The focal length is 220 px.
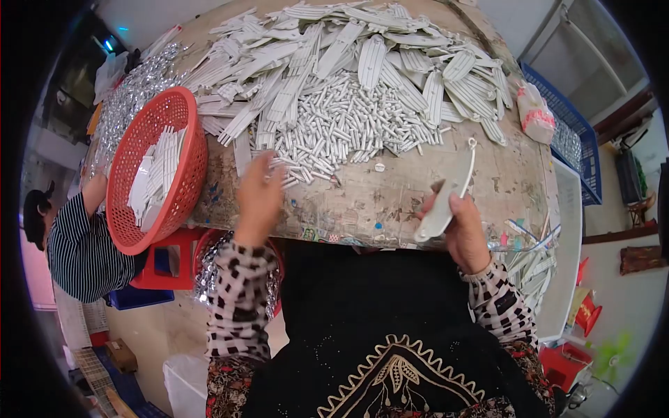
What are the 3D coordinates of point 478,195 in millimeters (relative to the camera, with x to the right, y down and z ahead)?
(260, -31, 375)

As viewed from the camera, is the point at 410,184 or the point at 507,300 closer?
the point at 507,300

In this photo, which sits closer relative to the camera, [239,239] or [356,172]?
[239,239]

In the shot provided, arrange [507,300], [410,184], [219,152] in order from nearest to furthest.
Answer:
1. [507,300]
2. [410,184]
3. [219,152]

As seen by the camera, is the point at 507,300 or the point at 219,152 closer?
the point at 507,300

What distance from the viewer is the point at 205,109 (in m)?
0.38

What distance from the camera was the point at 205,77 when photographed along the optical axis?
436 mm

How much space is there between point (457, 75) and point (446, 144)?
17.7 cm

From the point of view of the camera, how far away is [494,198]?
375 mm

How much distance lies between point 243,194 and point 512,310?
46.3 centimetres

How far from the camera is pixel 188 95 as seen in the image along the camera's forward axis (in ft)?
0.98

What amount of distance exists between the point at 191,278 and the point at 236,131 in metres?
0.90

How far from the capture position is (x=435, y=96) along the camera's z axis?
396 millimetres

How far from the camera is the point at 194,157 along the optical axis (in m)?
0.32

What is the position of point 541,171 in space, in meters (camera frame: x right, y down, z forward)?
(0.508, -0.104, 0.386)

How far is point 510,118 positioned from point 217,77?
0.81 meters

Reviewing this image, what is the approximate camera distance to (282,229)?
38.5 cm

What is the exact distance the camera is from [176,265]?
44.58 inches

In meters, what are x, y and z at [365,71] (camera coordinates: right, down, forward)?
(0.032, -0.286, 0.373)

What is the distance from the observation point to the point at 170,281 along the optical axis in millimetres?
729

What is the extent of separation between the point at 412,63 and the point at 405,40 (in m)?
0.06

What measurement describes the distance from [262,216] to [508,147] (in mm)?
543

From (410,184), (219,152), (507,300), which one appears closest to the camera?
(507,300)
